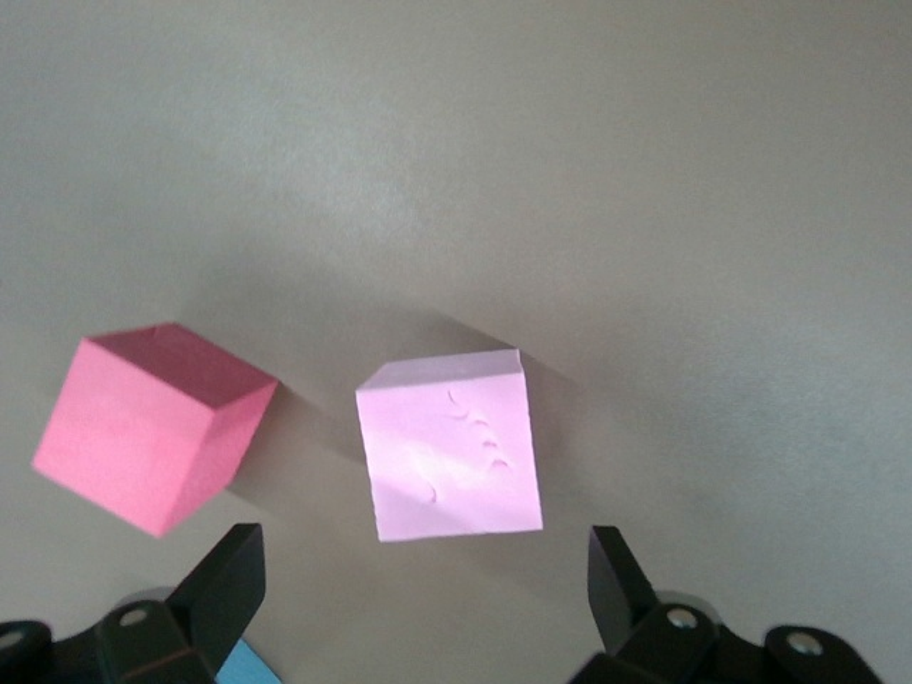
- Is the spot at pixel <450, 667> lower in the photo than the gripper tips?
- Yep.
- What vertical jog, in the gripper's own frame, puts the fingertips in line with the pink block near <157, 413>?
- Jog 3 cm up.
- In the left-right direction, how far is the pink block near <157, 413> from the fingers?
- That's 11 cm to the left.
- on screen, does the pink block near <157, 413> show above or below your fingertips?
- In the photo, the pink block near <157, 413> is above the fingertips.
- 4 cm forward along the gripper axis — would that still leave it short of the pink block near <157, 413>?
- yep
